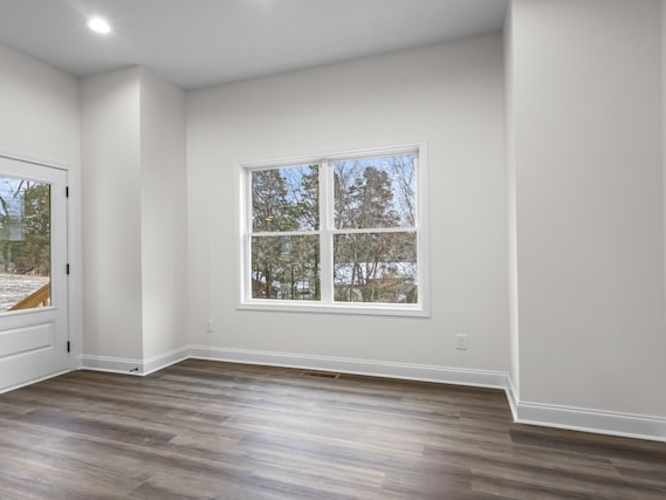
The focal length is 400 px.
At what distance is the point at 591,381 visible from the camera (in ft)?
8.55

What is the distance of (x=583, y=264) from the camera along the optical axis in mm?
2619

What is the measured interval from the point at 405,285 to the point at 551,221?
4.89 ft

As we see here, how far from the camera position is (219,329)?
4360mm

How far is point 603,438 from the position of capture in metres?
2.51

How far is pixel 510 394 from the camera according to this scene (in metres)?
3.13

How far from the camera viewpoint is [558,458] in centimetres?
227

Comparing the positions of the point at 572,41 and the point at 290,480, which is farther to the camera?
the point at 572,41

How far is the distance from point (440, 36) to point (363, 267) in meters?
2.20

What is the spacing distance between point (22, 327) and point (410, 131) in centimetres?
402

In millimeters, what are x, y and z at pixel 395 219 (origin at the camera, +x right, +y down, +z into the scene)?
(600, -296, 3879)

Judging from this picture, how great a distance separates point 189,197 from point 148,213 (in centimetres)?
61

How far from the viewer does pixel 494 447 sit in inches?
94.0

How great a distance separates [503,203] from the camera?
11.2 feet

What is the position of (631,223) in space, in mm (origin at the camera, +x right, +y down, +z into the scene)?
(1872, -169, 2544)

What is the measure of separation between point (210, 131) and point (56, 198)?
5.53 feet

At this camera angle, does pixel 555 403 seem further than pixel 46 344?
No

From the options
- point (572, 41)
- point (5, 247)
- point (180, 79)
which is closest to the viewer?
point (572, 41)

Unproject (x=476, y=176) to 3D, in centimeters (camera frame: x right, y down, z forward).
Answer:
(125, -64, 349)

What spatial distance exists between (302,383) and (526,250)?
216cm

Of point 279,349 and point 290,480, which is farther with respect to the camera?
point 279,349

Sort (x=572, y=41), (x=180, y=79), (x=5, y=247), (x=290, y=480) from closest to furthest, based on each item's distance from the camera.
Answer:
(x=290, y=480)
(x=572, y=41)
(x=5, y=247)
(x=180, y=79)

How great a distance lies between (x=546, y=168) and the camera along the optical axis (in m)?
2.69
